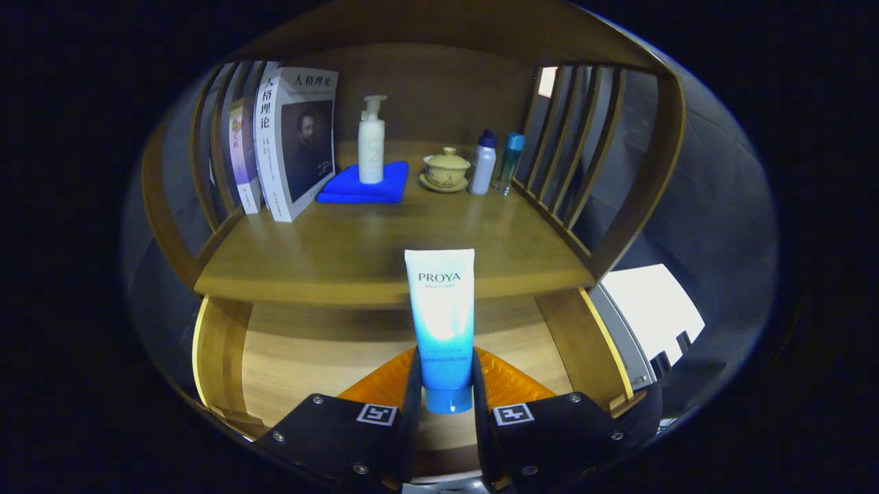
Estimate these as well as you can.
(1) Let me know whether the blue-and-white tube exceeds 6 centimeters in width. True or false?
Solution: false
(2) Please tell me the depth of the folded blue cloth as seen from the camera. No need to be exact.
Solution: 31 centimeters
